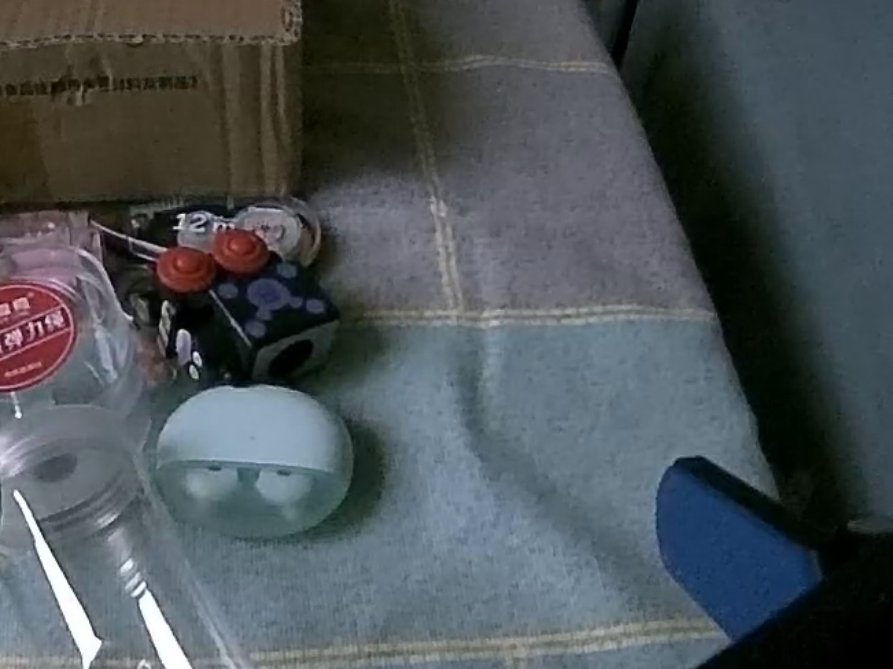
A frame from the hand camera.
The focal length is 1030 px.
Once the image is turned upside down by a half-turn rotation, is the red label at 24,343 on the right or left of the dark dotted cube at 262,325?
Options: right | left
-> right
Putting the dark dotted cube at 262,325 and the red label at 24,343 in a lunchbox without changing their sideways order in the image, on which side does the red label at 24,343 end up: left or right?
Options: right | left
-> left
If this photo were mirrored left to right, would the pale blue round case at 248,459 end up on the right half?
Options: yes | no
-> yes
